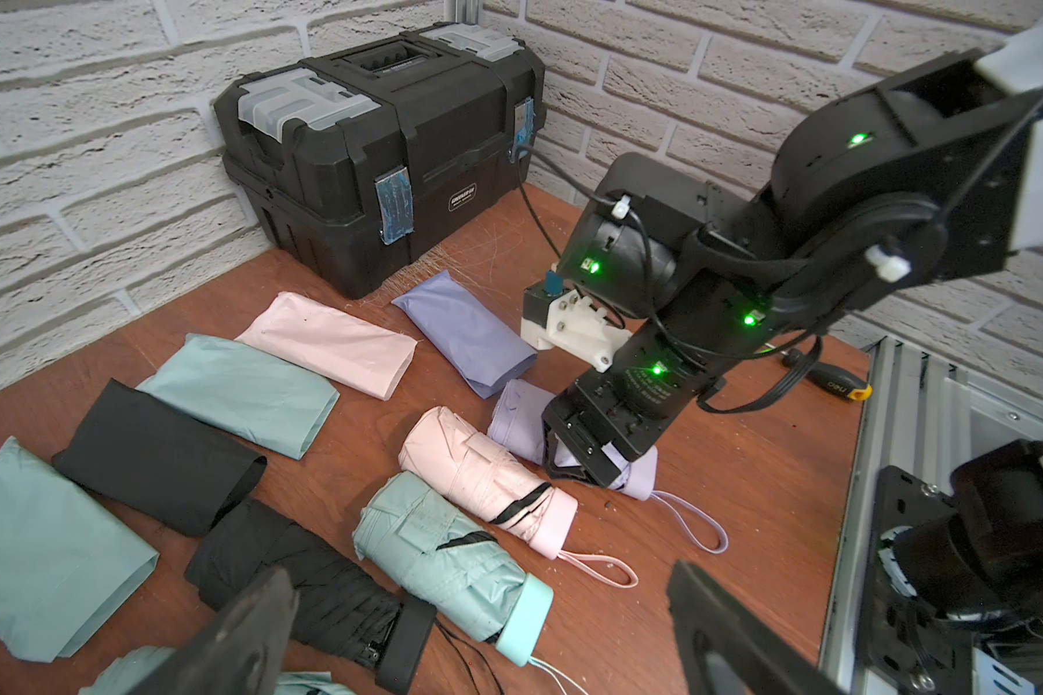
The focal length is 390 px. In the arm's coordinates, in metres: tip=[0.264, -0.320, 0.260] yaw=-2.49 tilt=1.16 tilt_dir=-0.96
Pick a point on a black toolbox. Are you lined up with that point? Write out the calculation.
Black toolbox: pixel (371, 136)
Going straight down, the gripper lands at: (458, 662)
Gap right in the picture ≈ -0.104 m
Gap up in the picture ≈ 0.380 m
Picture right, in the arm's axes = (cos(yaw), sin(yaw)) = (cos(-2.49), sin(-2.49)) = (-0.795, -0.606)
Picture up, in the arm's axes = (-sin(yaw), cos(yaw)) = (0.606, -0.795)
Move = gap right * picture right + gap up * picture up = -0.104 * (-0.795, -0.606) + 0.380 * (0.606, -0.795) = (0.313, -0.239) m
Target = tip + move = (0.264, -0.320) + (0.313, -0.239) = (0.577, -0.559) m
Distance to move = sqrt(0.313^2 + (-0.239)^2) = 0.394 m
Lined up (within 0.02 m)? 0.394 >= 0.02, so no
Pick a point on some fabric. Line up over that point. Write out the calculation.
Fabric: pixel (139, 454)
Going straight down, the gripper lands at: (458, 662)
Gap right in the picture ≈ -0.275 m
Gap up in the picture ≈ 0.131 m
Picture right, in the arm's axes = (cos(yaw), sin(yaw)) = (cos(-2.49), sin(-2.49)) = (-0.795, -0.606)
Picture up, in the arm's axes = (-sin(yaw), cos(yaw)) = (0.606, -0.795)
Move = gap right * picture right + gap up * picture up = -0.275 * (-0.795, -0.606) + 0.131 * (0.606, -0.795) = (0.298, 0.063) m
Target = tip + move = (0.264, -0.320) + (0.298, 0.063) = (0.562, -0.257) m
Distance to move = sqrt(0.298^2 + 0.063^2) = 0.305 m
Lined up before moving (within 0.02 m)? 0.305 >= 0.02, so no
